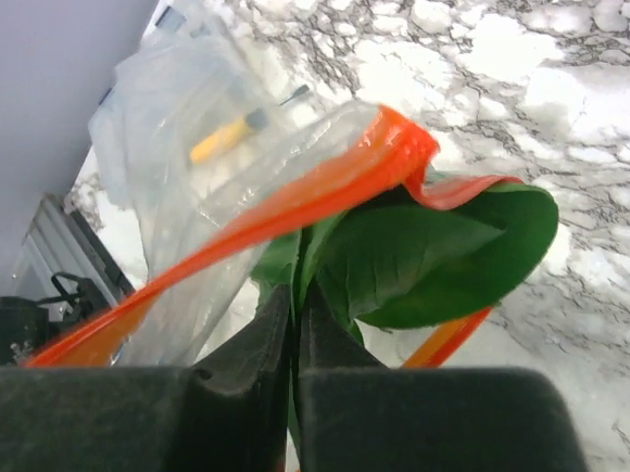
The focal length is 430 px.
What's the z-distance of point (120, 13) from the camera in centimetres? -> About 57.1cm
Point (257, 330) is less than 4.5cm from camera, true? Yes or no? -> No
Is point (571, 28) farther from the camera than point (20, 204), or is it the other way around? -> Point (20, 204)
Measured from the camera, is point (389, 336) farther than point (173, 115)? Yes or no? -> No
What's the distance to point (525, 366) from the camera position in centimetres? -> About 24.7cm
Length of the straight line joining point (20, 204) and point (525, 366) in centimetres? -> About 68.0cm
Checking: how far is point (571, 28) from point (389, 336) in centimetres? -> About 22.9cm
